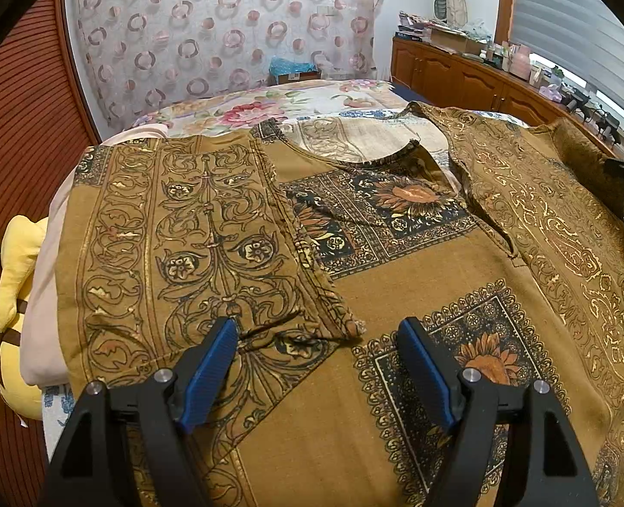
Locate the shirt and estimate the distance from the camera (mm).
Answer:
(407, 267), 142 mm

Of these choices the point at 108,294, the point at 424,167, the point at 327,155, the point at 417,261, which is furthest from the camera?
the point at 327,155

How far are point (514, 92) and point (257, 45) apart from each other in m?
1.672

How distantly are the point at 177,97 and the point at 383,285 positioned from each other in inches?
81.05

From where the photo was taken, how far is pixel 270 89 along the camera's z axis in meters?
1.149

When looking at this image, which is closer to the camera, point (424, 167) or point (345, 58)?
point (424, 167)

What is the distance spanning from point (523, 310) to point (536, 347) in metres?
0.024

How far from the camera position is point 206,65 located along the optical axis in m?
1.411

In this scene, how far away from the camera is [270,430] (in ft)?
0.304

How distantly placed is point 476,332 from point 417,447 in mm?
66

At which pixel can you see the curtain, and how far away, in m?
(234, 30), 1.281 m

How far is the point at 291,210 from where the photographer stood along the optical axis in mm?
167

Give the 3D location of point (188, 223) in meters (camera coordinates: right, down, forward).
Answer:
(-0.078, -0.018, 0.154)

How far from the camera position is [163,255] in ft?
0.439

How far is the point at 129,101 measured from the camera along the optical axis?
53.33 inches

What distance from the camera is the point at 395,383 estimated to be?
0.104 meters

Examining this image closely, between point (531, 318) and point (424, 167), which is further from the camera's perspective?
point (424, 167)

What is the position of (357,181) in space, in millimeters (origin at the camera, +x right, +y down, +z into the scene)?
(34, -54, 191)

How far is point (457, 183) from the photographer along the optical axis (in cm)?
18.4
